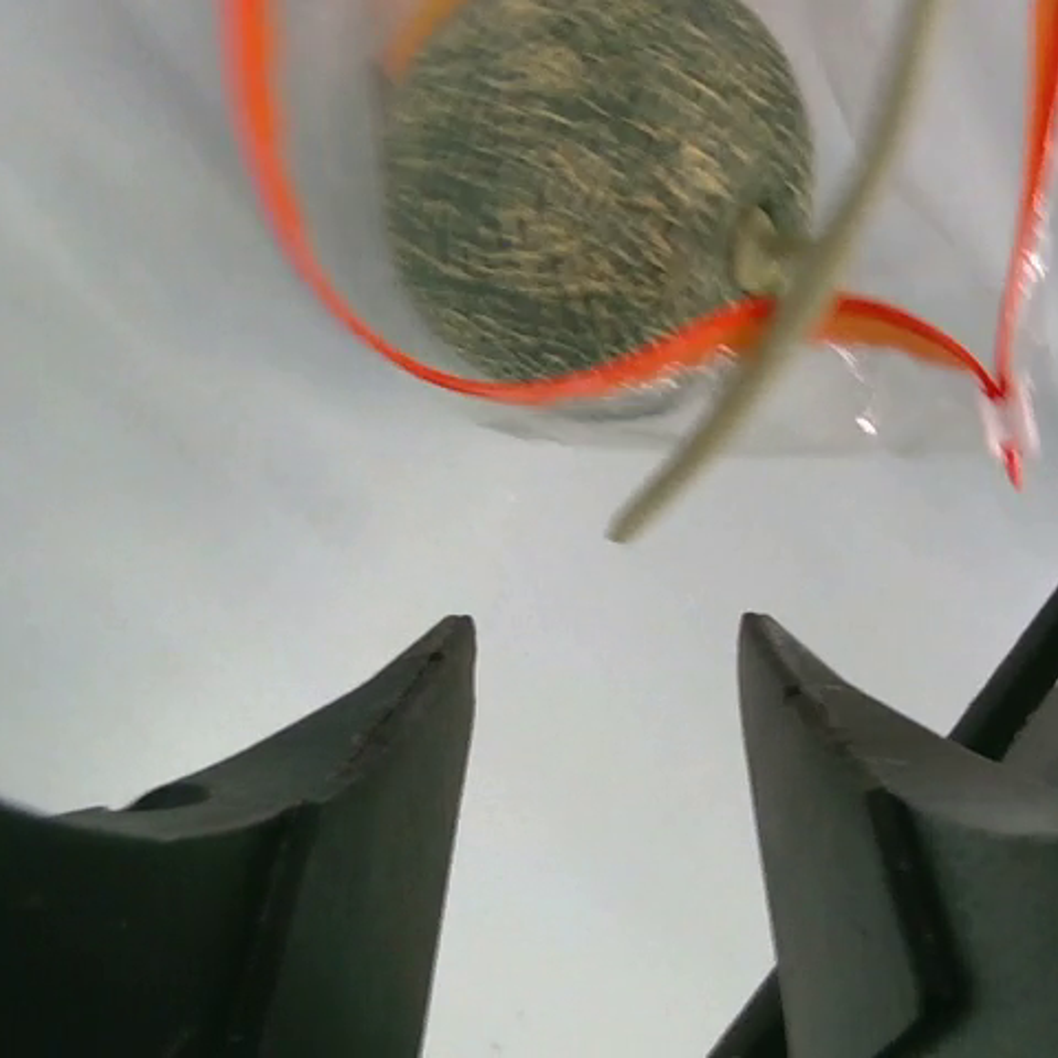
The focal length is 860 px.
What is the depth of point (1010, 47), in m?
0.469
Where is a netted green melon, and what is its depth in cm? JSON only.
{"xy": [580, 148], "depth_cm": 19.8}
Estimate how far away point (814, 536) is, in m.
0.416
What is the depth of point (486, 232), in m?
0.205
